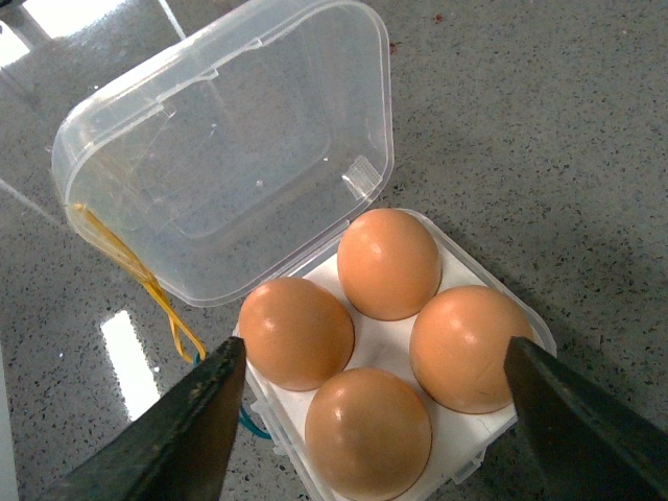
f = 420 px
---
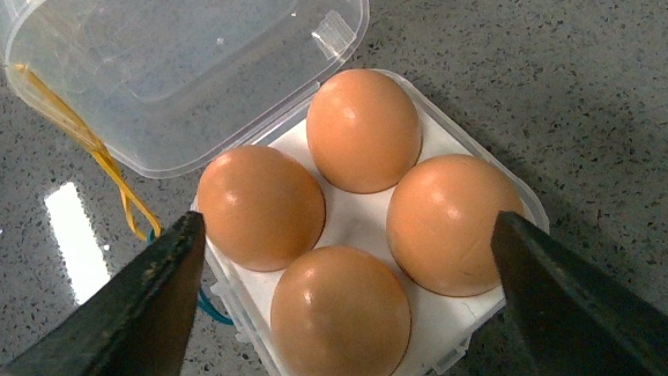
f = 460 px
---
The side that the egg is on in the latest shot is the right.
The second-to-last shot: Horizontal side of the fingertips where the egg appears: right
